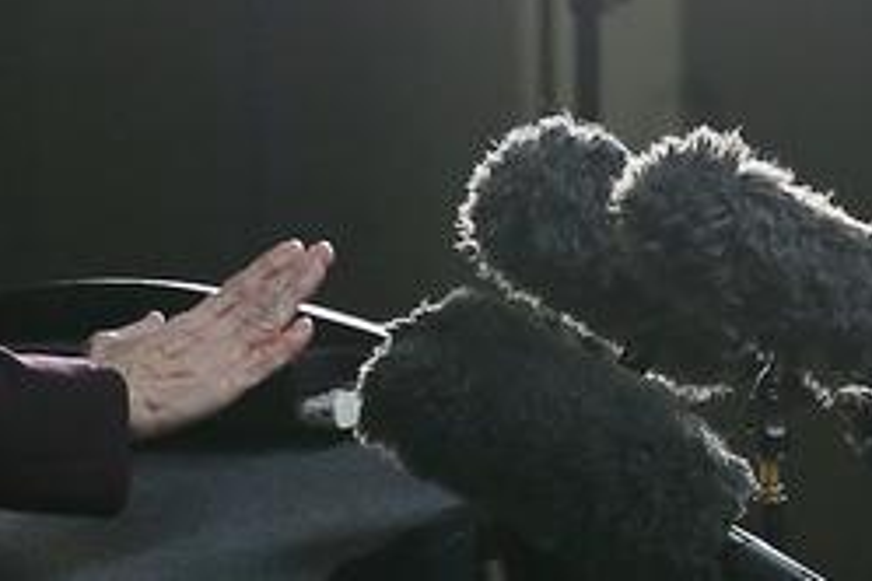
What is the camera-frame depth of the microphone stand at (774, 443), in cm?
352.5
